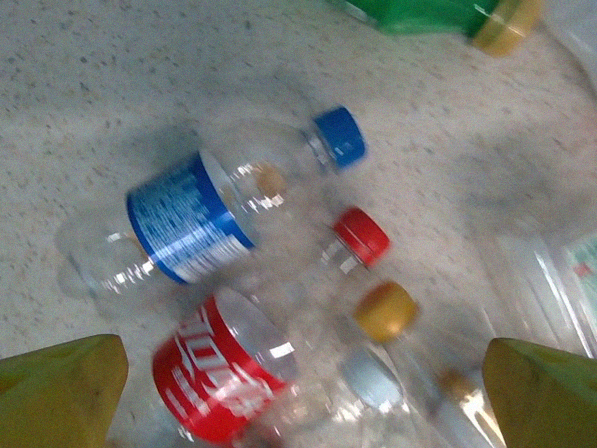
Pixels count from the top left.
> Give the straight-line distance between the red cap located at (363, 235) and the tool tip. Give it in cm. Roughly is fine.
10 centimeters, roughly.
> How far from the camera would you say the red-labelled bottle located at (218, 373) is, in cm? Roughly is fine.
Approximately 16 centimeters.
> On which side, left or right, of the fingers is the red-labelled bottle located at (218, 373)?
My answer: left.
